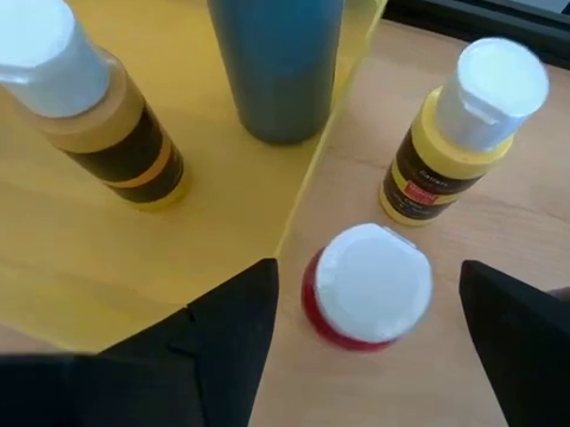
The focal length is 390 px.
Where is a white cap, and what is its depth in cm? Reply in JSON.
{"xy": [369, 285], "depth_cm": 8.7}
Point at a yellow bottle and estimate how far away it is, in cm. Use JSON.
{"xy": [464, 132], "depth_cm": 11.7}
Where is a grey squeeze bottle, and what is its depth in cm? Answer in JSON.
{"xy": [282, 59], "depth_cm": 14.0}
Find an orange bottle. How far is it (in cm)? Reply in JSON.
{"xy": [80, 108], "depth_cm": 11.1}
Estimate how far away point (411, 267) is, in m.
0.09
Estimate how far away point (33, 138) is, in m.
0.19
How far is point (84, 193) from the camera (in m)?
0.19
